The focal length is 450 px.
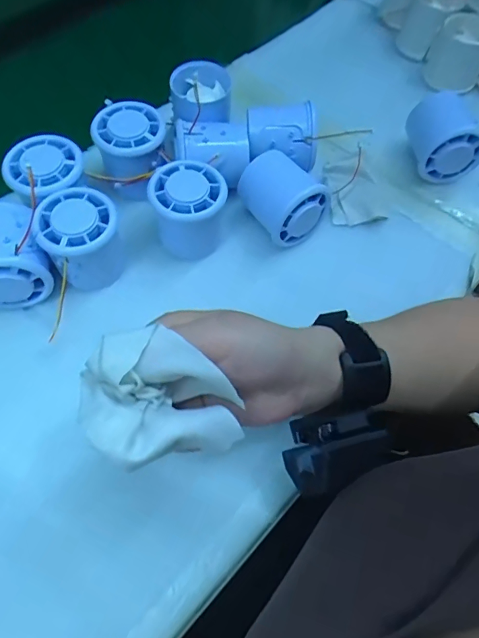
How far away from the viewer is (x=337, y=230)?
38.4cm

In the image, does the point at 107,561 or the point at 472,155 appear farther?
the point at 472,155

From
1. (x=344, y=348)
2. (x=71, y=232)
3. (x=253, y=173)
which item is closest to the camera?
(x=344, y=348)

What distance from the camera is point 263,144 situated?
0.369 metres

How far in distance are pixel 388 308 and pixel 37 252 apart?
28.4 centimetres

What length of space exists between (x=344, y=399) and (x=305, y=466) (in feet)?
0.143

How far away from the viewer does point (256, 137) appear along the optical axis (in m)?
0.367

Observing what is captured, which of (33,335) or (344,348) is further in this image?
(33,335)

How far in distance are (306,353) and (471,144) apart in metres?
0.273

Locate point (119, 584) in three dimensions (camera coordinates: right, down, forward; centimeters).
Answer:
(-6.9, 15.3, 26.1)

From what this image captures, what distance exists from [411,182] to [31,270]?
1.070 ft

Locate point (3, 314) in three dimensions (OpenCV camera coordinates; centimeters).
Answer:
(-17.5, -0.4, 33.5)

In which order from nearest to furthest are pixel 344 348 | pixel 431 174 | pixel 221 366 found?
pixel 221 366
pixel 344 348
pixel 431 174

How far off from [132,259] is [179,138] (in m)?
0.100

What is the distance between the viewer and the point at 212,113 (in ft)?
1.179

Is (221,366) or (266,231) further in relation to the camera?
(266,231)

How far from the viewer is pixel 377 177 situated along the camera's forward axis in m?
0.403

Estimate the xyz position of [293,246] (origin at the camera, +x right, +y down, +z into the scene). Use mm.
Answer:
(44, -59, 368)

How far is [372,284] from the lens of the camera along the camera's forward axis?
388mm

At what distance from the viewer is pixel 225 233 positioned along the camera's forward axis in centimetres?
36.7

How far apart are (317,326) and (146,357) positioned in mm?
102

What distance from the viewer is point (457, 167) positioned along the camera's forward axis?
0.397 m

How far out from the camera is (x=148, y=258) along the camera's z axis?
0.358 m
